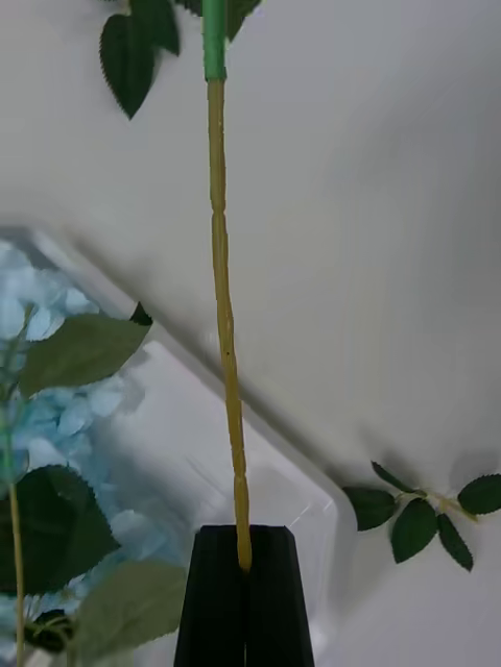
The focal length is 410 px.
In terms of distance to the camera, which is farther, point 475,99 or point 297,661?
point 475,99

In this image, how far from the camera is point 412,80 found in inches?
12.18

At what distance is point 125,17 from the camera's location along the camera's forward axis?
33.0 cm

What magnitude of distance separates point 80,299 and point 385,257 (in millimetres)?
245

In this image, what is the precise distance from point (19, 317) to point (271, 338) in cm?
20.7

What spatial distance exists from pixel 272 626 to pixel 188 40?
0.398 metres

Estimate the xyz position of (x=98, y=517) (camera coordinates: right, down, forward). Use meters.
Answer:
(-0.106, 0.130, 0.287)

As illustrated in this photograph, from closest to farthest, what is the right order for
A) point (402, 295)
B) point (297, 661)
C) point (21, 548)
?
point (297, 661) → point (21, 548) → point (402, 295)

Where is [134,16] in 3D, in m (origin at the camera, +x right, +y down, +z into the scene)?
(-0.093, -0.261, 0.331)

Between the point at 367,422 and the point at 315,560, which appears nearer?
the point at 315,560

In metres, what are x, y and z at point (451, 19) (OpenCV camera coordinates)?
(0.151, -0.235, 0.302)

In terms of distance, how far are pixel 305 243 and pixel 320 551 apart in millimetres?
233

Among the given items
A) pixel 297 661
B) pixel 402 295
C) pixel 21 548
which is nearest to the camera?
pixel 297 661

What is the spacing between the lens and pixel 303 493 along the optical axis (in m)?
0.312

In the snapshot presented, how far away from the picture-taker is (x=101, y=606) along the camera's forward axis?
0.933 feet

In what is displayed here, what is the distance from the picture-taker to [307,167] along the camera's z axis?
0.327m

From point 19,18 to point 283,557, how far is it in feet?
1.541

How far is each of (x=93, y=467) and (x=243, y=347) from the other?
0.156m

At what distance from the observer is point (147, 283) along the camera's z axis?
35.6cm

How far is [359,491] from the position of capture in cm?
33.9

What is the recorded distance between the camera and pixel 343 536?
11.64 inches

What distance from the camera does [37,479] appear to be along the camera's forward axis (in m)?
0.294

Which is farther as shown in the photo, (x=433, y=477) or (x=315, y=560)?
(x=433, y=477)
